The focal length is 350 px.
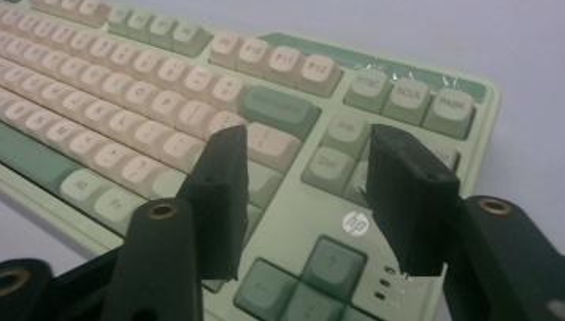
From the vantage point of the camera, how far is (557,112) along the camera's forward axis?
0.601 ft

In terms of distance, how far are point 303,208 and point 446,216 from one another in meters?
0.071

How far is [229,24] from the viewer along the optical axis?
10.33 inches

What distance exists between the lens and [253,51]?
180 millimetres

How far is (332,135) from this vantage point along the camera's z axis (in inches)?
5.88

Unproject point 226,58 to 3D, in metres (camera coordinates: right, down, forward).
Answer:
(-0.030, -0.056, 0.186)

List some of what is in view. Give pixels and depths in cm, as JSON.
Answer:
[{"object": "keyboard", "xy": [105, 85], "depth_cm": 19.2}]

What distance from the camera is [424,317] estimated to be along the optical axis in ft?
0.385

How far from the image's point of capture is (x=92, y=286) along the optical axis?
66mm

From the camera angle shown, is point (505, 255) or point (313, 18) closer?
point (505, 255)

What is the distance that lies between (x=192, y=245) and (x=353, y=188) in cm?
8.7

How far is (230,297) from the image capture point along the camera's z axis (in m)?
0.129

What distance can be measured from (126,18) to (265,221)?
0.540ft

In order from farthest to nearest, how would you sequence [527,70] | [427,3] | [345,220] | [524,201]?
1. [427,3]
2. [527,70]
3. [524,201]
4. [345,220]

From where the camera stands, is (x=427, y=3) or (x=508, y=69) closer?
(x=508, y=69)

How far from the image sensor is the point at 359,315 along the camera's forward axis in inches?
4.60

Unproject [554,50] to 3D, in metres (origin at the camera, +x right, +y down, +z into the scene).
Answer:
(0.165, -0.067, 0.207)

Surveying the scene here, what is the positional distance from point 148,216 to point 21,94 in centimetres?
19.3
